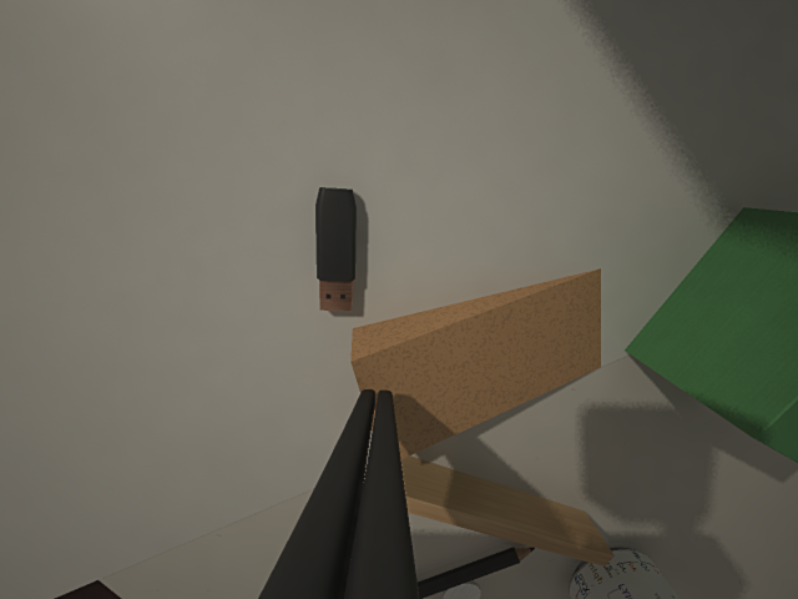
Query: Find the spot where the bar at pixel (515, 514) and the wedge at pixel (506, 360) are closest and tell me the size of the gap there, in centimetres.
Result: 2.1cm
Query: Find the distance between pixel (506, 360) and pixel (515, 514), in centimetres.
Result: 8.3cm
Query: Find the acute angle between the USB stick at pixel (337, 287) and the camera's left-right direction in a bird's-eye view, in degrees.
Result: 86 degrees
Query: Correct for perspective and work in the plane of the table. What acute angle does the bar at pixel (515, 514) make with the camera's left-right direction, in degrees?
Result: 27 degrees
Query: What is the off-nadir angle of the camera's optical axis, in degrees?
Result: 21 degrees
